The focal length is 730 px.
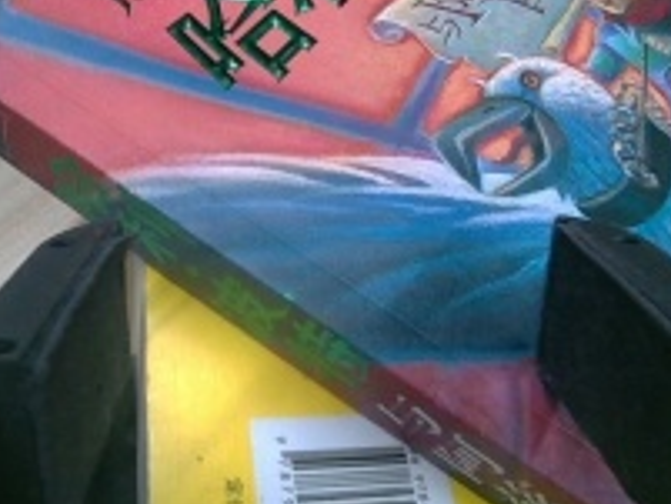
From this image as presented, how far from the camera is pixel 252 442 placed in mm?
102

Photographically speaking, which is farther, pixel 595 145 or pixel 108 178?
pixel 595 145

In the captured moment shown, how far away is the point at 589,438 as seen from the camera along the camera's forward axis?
0.09m

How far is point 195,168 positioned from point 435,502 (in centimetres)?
5.8

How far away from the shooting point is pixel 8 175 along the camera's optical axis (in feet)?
0.57

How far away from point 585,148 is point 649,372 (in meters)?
0.07

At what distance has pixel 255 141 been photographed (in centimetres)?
10.3

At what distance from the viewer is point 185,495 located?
0.09 m

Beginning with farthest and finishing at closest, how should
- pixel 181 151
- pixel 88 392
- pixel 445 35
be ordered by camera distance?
1. pixel 445 35
2. pixel 181 151
3. pixel 88 392

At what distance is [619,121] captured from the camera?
0.467 feet

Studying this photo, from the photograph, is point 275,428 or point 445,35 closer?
point 275,428

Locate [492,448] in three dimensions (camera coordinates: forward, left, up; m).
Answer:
(0.090, -0.019, -0.024)

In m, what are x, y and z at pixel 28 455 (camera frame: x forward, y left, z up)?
(0.064, 0.028, -0.019)

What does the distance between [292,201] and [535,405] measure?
40 mm

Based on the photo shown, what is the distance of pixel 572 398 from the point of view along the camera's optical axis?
0.09 m

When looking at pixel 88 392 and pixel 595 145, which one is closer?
pixel 88 392

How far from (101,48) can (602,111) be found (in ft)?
0.31

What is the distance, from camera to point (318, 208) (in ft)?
0.33

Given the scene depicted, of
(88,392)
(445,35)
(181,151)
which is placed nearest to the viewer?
(88,392)

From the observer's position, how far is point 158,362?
3.68 inches

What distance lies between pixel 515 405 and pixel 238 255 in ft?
0.13

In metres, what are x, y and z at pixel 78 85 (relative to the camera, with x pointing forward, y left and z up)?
(0.102, 0.038, 0.025)

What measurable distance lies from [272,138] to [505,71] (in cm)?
5.2
